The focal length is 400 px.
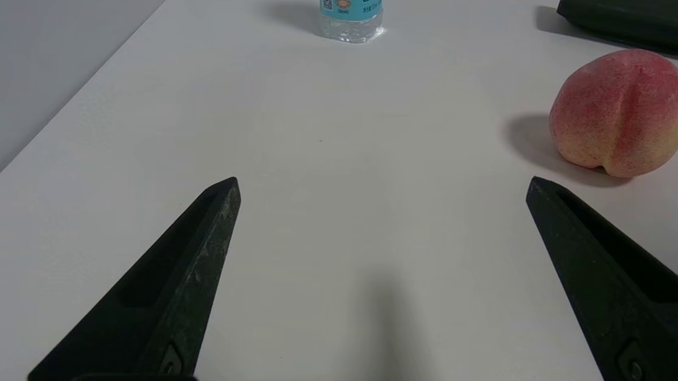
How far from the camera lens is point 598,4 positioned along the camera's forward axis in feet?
1.39

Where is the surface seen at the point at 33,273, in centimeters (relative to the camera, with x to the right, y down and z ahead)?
(-19.9, 5.4, 25.8)

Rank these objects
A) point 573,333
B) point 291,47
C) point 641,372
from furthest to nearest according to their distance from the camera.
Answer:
point 291,47
point 573,333
point 641,372

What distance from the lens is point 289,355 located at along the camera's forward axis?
213mm

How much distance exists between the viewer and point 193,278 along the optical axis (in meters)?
0.11

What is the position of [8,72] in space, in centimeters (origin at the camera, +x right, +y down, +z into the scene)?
(-28.2, -10.1, 34.0)

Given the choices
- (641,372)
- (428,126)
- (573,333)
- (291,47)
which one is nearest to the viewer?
(641,372)

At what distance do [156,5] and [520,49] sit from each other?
48.5 centimetres

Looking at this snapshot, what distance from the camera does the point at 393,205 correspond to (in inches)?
11.12

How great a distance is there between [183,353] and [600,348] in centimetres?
10.7

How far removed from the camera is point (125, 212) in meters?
0.29

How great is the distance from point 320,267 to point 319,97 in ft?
0.63

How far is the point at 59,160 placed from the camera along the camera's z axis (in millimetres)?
334

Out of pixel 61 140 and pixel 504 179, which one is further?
pixel 61 140

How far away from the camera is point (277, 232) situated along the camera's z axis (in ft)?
0.89

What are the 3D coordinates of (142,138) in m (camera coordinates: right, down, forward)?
(-0.173, -0.045, 0.348)

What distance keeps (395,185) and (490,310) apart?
0.11 meters

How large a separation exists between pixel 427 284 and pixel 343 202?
8.5 cm

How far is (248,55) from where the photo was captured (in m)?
0.45

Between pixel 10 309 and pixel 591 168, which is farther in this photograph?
pixel 591 168

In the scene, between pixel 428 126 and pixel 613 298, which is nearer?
pixel 613 298

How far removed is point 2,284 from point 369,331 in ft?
0.77

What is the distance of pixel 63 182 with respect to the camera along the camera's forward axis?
31.5 centimetres
